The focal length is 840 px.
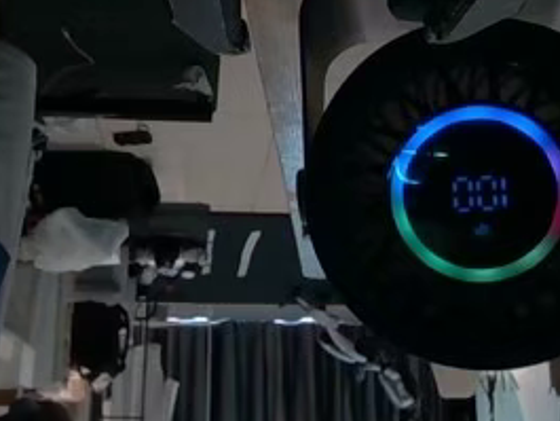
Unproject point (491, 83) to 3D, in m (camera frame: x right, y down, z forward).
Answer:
(0.077, -0.047, 0.309)

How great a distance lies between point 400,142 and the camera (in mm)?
313

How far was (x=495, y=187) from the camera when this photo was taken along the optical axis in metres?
0.318

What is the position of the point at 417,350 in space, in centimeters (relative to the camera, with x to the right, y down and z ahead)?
(5.2, 5.3, 33.0)

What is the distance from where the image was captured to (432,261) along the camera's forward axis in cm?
32.4

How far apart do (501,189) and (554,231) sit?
0.026 m

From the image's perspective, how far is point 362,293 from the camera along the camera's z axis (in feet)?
1.057

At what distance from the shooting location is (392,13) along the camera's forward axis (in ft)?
1.080

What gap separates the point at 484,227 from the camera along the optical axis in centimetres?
32.2

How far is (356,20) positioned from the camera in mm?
335

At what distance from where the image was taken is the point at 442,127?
1.025ft

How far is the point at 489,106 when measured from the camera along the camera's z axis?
31.1 cm

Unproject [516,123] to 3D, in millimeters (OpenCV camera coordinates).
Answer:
(87, -32, 313)
